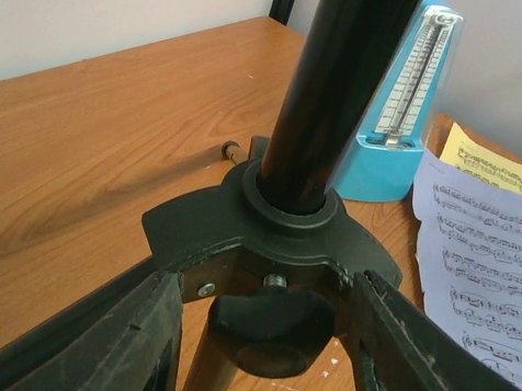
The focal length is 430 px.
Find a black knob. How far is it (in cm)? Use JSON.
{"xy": [271, 332], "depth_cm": 8.7}
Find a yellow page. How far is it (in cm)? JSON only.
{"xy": [474, 159], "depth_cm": 57.5}
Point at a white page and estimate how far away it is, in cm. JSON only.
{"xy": [512, 285], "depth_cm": 40.5}
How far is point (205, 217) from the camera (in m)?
0.108
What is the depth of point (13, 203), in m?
0.336
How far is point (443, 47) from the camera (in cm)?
38.6
